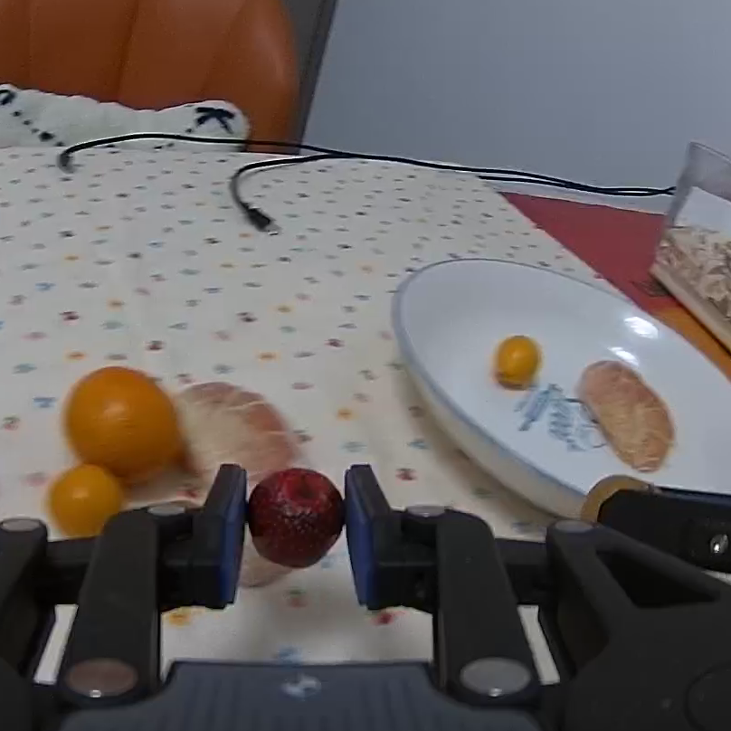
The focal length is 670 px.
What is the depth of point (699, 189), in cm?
54.4
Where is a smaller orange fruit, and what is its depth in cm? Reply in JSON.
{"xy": [82, 498], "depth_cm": 19.3}
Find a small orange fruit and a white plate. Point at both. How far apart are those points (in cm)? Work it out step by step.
Small orange fruit: pixel (123, 425), depth ≈ 21.0 cm
White plate: pixel (454, 310), depth ≈ 35.0 cm
Difference in the image plane ≈ 14.4 cm
Depth difference = 35.0 − 21.0 = 14.0 cm
Distance = √(difference in the image plane² + depth difference²) = √(14.4² + 14.0²) = 20.1 cm
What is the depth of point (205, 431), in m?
0.242
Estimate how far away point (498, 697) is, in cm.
5.5
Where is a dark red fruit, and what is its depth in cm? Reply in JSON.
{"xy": [294, 510], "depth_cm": 13.8}
